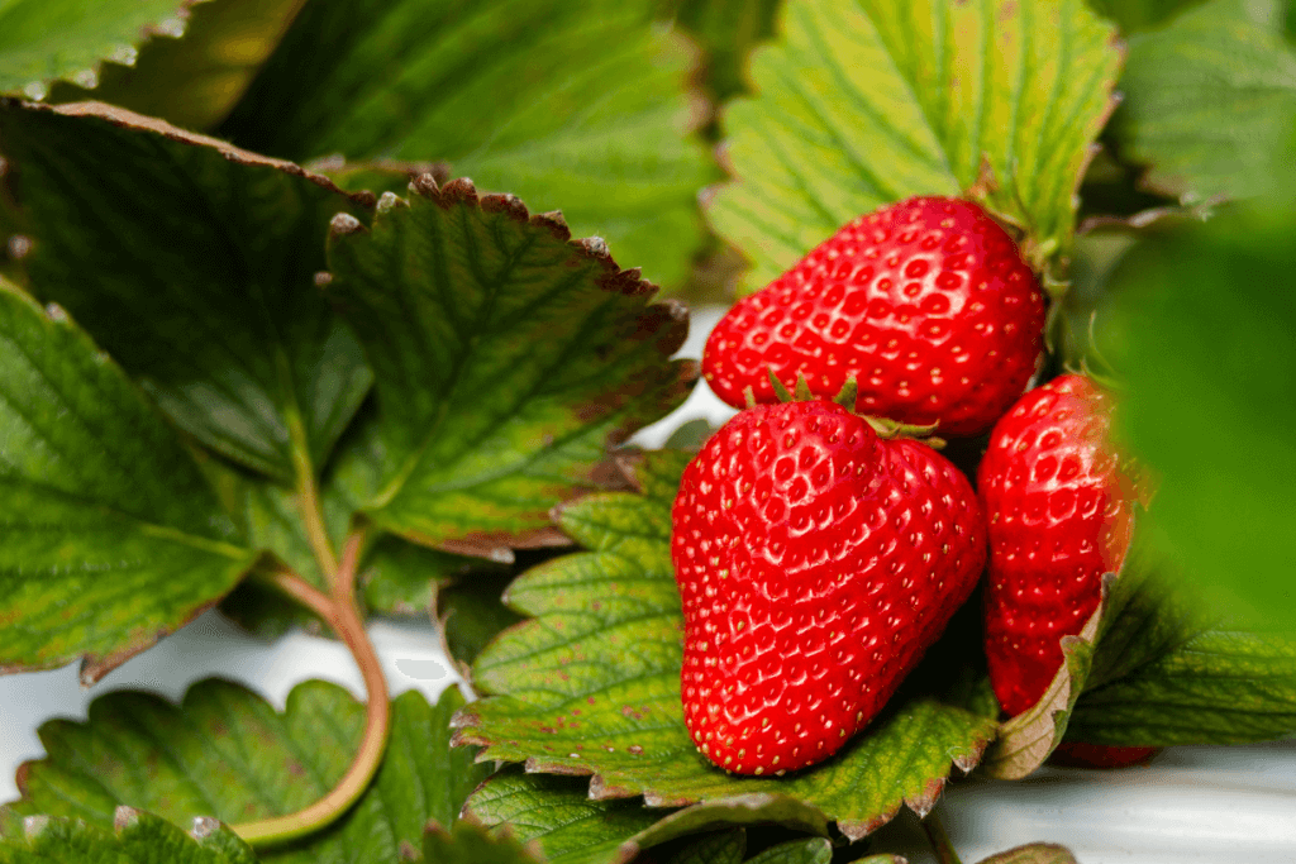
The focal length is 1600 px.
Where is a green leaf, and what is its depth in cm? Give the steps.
Position in the image: (634, 683)
Endpoints: (514, 629), (968, 768)
Span in pixels = √((968 - 514)² + (768 - 629)²) = 475 px
Physical span ≈ 5.0 cm
Depth = focal length × physical span / span in pixels = 1600 × 5.0 / 475 = 16.8 cm
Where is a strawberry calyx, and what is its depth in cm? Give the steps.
Position in the image: (849, 404)
Endpoints: (746, 388), (942, 440)
Span in pixels = √((942 - 746)² + (440 - 388)²) = 203 px
Physical span ≈ 2.1 cm
Depth = focal length × physical span / span in pixels = 1600 × 2.1 / 203 = 16.6 cm
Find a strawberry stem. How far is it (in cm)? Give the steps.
Position in the image: (373, 686)
Endpoints: (317, 830), (353, 530)
Span in pixels = √((353 - 317)² + (830 - 530)²) = 302 px
Physical span ≈ 3.6 cm
Depth = focal length × physical span / span in pixels = 1600 × 3.6 / 302 = 19.1 cm
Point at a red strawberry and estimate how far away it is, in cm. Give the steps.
Position in the image: (811, 580)
Endpoints: (737, 771), (868, 426)
Span in pixels = √((868 - 737)² + (771 - 426)²) = 369 px
Physical span ≈ 3.6 cm
Depth = focal length × physical span / span in pixels = 1600 × 3.6 / 369 = 15.6 cm
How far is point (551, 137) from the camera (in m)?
0.222
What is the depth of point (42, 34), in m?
0.186
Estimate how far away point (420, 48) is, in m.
0.213
